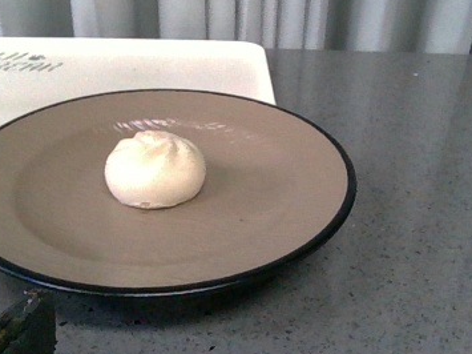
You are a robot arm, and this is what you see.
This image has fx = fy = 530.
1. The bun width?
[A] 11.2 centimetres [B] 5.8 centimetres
[B] 5.8 centimetres
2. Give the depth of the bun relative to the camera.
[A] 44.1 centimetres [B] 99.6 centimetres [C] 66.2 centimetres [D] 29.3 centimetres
[D] 29.3 centimetres
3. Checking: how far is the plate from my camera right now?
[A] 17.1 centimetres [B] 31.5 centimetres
[B] 31.5 centimetres
